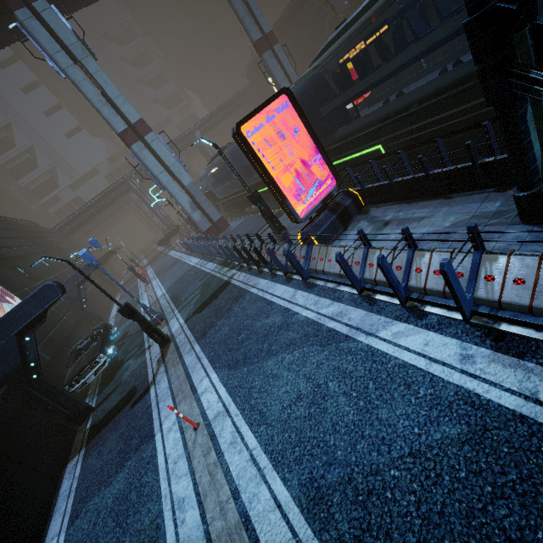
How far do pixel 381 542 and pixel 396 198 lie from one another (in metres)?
8.54

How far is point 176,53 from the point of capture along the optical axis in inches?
3125

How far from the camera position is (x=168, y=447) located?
22.1 feet

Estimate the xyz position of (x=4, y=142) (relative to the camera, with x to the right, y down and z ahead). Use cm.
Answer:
(-6450, -3127, 6562)

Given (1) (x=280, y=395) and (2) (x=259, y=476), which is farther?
(1) (x=280, y=395)

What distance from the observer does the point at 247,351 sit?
780 cm

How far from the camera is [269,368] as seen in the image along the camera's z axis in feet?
21.9

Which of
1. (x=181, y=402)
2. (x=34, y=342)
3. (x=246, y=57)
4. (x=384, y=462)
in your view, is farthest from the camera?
(x=246, y=57)

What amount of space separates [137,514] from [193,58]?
92614 millimetres

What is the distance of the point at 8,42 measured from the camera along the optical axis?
67.2ft

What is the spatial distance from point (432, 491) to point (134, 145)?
2361 cm

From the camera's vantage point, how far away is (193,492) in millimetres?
5340

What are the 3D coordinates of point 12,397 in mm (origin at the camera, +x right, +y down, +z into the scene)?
(-9189, 4467, 9625)

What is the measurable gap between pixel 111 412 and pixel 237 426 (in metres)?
7.13

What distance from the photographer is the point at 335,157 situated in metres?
11.3

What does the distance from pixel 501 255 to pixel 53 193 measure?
91.6 meters

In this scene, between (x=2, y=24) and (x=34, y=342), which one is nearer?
(x=34, y=342)

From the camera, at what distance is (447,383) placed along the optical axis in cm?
402

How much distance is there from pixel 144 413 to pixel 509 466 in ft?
29.9

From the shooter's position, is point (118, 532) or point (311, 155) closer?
point (118, 532)

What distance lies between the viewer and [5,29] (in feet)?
63.4

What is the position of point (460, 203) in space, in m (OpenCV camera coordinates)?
(4.85, -1.76, 6.98)

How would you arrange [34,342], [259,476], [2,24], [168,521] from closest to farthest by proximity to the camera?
[259,476]
[168,521]
[34,342]
[2,24]
